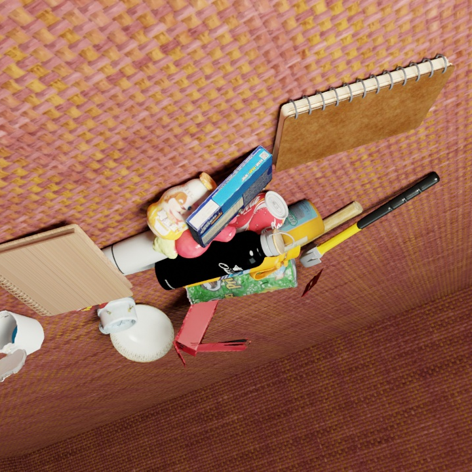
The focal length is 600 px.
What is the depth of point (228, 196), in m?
0.833
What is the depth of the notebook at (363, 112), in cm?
80.6
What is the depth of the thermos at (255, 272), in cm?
112.3
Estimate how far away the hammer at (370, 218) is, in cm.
120.6
